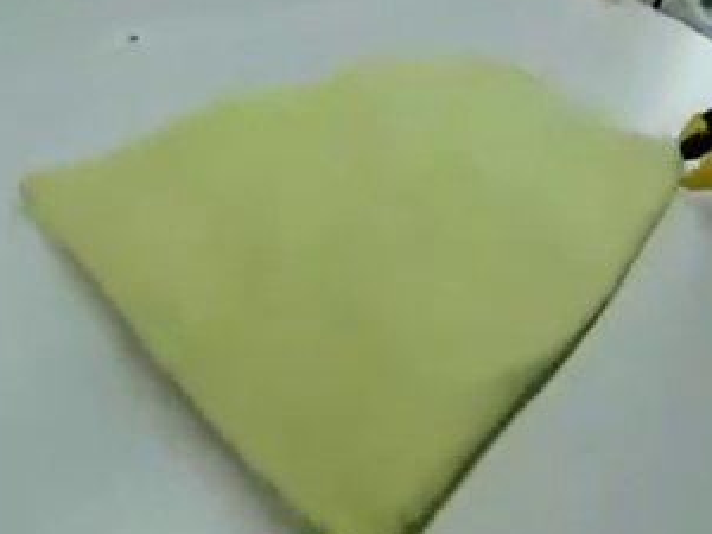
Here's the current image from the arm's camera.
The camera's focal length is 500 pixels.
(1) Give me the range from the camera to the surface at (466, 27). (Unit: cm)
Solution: 50.2
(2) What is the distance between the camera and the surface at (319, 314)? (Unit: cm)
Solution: 17.3
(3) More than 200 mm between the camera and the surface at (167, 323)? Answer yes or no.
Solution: no
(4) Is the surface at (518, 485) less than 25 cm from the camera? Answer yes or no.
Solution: yes
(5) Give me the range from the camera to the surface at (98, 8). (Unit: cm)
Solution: 43.7
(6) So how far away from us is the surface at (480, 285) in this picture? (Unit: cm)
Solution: 19.8
